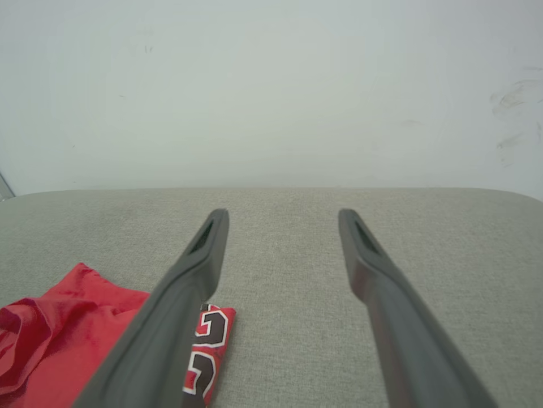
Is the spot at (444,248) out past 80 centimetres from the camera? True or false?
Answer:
false
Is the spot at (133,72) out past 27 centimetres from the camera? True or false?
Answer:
true
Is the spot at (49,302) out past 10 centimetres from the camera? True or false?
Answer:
true
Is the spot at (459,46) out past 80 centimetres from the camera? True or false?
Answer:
false
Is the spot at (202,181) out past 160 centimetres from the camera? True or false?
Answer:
false
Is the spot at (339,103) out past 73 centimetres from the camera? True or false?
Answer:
false
